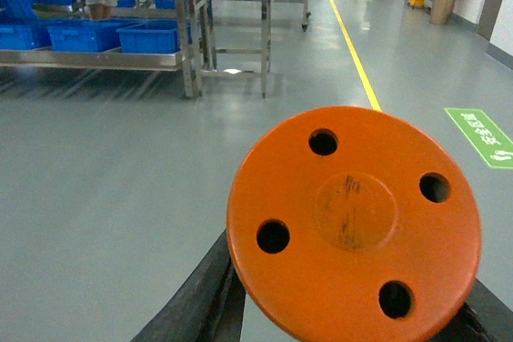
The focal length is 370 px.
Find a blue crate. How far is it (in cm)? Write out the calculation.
Position in the image: (155, 36)
Edge pixels: (119, 36), (177, 36)
Span in pixels = 177 - 119 = 58 px
Real span ≈ 34.5 cm
Depth = focal length × real span / span in pixels = 370 × 34.5 / 58 = 220.1 cm
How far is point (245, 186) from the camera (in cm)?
6.7
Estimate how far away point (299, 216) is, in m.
0.066
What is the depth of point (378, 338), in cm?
6.1
